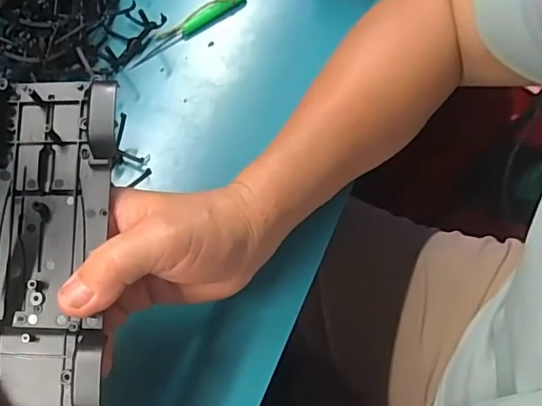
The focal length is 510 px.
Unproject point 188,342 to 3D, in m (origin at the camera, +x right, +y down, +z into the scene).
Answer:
(-0.052, 0.087, 0.305)

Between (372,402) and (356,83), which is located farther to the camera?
(372,402)

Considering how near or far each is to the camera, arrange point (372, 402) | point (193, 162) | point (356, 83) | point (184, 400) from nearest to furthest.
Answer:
point (184, 400), point (356, 83), point (193, 162), point (372, 402)

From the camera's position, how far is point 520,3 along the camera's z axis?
304 millimetres

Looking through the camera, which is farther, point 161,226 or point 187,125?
point 187,125

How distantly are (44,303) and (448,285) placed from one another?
0.377 meters

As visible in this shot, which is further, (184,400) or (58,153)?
(184,400)

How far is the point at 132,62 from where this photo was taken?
16.31 inches

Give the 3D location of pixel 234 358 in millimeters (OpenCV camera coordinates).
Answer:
(-23, 98, 310)

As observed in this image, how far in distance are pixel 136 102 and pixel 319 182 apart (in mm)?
178

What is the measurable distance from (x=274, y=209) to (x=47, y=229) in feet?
0.399

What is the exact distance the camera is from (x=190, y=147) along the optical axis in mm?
385

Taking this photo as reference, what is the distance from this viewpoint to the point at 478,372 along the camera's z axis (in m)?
0.402

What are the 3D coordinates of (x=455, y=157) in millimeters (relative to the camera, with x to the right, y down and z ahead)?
(308, -71, 959)

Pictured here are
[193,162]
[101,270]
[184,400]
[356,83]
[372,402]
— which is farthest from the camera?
[372,402]

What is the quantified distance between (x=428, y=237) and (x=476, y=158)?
1.448ft

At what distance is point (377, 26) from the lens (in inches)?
13.49

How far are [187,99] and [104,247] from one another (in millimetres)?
201

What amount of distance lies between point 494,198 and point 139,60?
0.744 meters

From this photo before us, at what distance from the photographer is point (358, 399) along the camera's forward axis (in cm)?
55.4

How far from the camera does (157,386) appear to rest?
0.291m

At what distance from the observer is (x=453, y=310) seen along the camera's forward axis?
487 mm

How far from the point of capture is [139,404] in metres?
0.283
